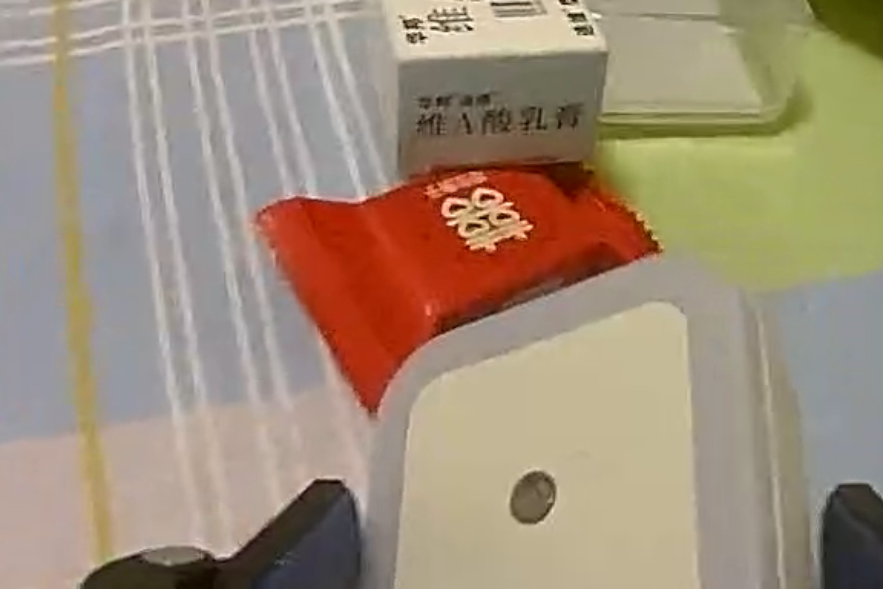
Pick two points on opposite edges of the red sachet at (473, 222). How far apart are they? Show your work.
Actual size ≈ 5.7 cm
Edge pixels: (306, 317), (570, 168)
Size in pixels = √((570 − 306)² + (317 − 168)²) = 303 px
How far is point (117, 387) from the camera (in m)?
0.19
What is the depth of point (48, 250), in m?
0.21
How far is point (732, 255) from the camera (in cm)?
23.8
